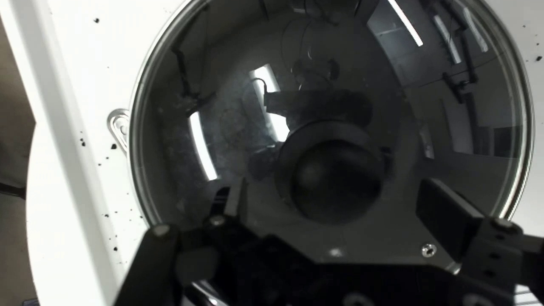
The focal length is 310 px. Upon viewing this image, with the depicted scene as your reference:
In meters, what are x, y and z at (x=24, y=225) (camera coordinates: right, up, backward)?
(-0.934, -0.271, -1.175)

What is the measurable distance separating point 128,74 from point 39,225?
20.9cm

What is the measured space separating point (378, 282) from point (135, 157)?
7.26 inches

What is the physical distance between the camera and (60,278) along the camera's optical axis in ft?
1.217

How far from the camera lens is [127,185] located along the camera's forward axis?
0.338 metres

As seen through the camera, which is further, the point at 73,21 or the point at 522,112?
the point at 73,21

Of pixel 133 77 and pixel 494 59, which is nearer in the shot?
pixel 494 59

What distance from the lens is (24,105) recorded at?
1.054m

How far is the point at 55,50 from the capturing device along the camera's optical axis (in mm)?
302

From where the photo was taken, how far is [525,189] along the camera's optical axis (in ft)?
1.042

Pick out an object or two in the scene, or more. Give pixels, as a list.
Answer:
- knob (335, 182)
- lid (323, 102)

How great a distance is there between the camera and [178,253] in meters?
0.101

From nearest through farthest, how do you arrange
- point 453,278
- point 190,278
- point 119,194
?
point 453,278
point 190,278
point 119,194

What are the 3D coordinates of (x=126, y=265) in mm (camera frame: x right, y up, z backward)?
(-171, -130, -363)

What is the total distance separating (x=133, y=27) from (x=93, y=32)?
1.55 inches

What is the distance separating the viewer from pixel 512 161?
0.620 ft

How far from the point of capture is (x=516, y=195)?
185 millimetres

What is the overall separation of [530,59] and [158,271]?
13.97 inches
